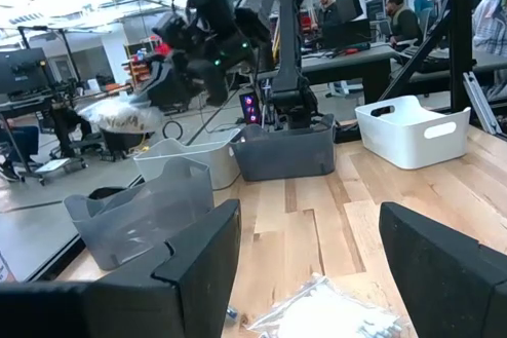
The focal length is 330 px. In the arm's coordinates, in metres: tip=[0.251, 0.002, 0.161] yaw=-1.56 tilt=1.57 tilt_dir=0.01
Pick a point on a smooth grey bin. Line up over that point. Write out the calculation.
Smooth grey bin: pixel (124, 223)
Going straight down, the gripper lands: below the image
Offset right in the image ≈ -0.226 m
Offset up in the image ≈ 0.251 m
Image right, in the arm's axes = (cos(yaw), sin(yaw)) = (cos(-1.56), sin(-1.56)) = (0.011, -1.000)
Image up, in the arm's axes = (-sin(yaw), cos(yaw)) = (1.000, 0.011)
Move = offset right × image right + offset up × image up = -0.226 × (0.011, -1.000) + 0.251 × (1.000, 0.011) = (0.249, 0.229) m
Goal = tip + move = (0.251, 0.002) + (0.249, 0.229) = (0.500, 0.231) m
Length of the move = √(0.249² + 0.229²) = 0.338 m
Lined up to begin with (within 0.02 m)? 0.338 ≥ 0.02, so no
